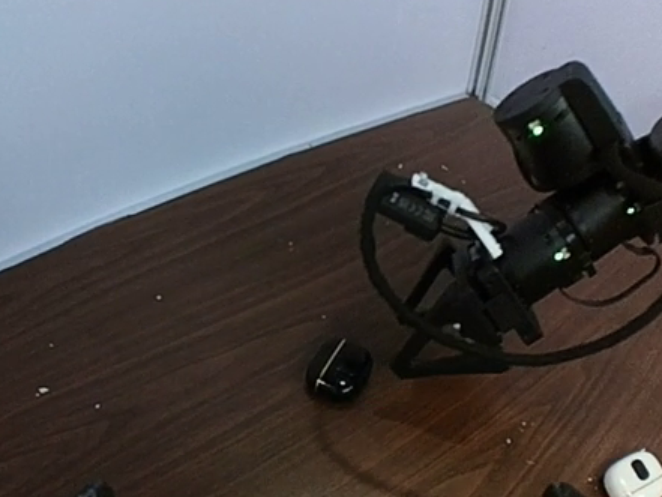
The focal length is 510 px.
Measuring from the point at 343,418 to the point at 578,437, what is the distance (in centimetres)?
19.6

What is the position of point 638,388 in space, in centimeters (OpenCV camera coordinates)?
(28.5, 12.8, 39.6)

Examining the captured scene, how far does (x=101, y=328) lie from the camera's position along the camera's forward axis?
42.1 centimetres

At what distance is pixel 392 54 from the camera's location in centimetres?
69.1

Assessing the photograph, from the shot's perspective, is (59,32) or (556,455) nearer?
(556,455)

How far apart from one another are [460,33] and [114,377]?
70.5 cm

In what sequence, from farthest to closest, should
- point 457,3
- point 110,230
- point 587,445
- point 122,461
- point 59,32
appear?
point 457,3
point 110,230
point 59,32
point 587,445
point 122,461

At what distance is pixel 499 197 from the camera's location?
1.957 ft

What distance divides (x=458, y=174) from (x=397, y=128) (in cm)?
13.1

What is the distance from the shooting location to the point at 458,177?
62.2 centimetres

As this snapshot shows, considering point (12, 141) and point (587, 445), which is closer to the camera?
point (587, 445)

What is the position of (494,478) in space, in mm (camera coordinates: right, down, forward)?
(122, 170, 337)

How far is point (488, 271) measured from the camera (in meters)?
0.30

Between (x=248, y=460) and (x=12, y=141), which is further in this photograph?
(x=12, y=141)

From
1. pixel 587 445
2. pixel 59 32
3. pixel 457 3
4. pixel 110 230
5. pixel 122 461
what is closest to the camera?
pixel 122 461

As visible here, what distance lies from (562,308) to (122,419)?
1.364ft

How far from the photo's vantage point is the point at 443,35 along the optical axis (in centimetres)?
73.2

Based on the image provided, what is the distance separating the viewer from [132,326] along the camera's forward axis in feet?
1.39

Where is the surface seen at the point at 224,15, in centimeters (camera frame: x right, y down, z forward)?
(-11.5, -25.4, 50.4)

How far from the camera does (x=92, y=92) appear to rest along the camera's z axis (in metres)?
0.46

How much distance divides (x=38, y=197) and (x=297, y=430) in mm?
364

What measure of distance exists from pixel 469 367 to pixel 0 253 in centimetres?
48.5

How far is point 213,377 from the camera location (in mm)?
392
